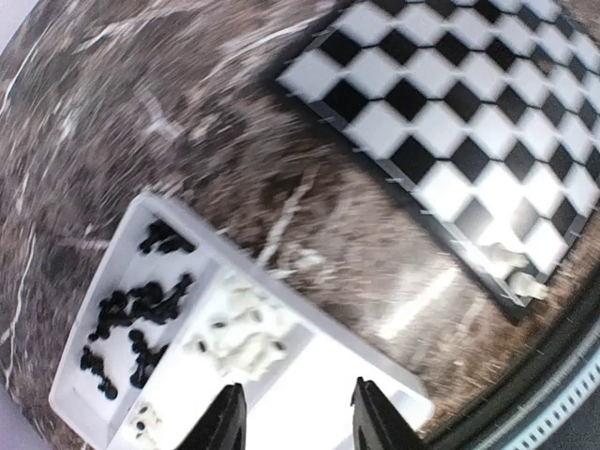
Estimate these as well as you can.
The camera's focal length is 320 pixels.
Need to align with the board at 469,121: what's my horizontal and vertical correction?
Translate 12.8 centimeters to the right and 7.5 centimeters up.
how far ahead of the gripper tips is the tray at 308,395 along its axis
The tray at 308,395 is 10.3 centimeters ahead.
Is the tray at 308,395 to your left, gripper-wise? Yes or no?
No
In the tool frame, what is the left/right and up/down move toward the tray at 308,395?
The sideways and vertical offset from the gripper's axis to the tray at 308,395 is 1.1 centimeters to the right and 14.0 centimeters down.
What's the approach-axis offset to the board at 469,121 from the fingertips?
I'd say 15.7 centimeters.
